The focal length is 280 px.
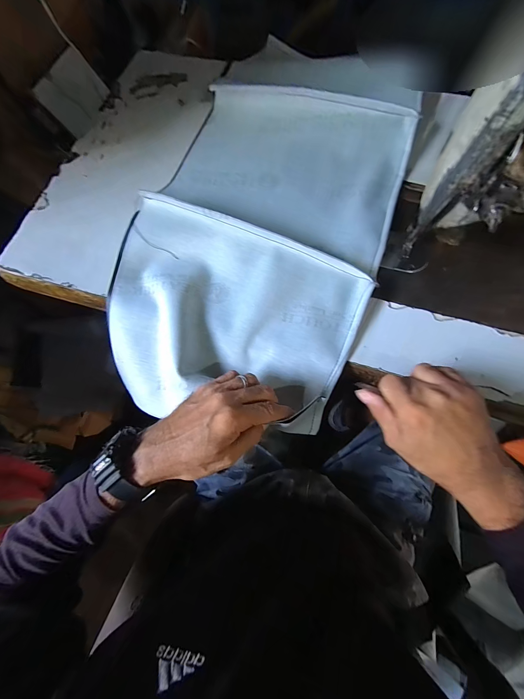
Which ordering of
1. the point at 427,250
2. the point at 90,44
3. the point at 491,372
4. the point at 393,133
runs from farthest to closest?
the point at 90,44 > the point at 393,133 > the point at 427,250 > the point at 491,372

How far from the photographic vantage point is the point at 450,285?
38.8 cm

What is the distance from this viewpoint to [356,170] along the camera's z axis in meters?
0.44

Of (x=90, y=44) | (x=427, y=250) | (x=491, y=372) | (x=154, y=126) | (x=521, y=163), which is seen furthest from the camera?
(x=90, y=44)

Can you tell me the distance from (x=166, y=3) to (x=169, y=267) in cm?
96.0

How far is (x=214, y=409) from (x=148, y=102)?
1.893ft

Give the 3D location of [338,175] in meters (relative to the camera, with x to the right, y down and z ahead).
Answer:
(0.119, -0.271, 0.443)

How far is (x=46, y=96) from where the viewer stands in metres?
0.67

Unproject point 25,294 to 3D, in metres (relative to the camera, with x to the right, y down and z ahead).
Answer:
(-0.723, -0.168, 0.865)

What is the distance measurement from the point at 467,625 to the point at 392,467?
0.65 meters

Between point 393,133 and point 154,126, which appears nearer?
point 393,133

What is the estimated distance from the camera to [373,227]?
40.6 centimetres

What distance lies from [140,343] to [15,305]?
78.1 centimetres

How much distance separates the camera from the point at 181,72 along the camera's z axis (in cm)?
53.5

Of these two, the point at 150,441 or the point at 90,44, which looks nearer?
the point at 150,441

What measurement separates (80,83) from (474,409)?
1129 mm

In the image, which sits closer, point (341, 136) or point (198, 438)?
point (198, 438)

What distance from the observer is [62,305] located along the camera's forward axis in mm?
937

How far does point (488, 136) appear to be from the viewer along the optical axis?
226mm

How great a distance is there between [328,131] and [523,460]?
0.64m

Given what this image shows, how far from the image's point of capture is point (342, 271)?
14.86 inches

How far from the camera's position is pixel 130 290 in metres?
0.39

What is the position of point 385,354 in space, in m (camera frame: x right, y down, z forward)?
(0.157, 0.007, 0.358)
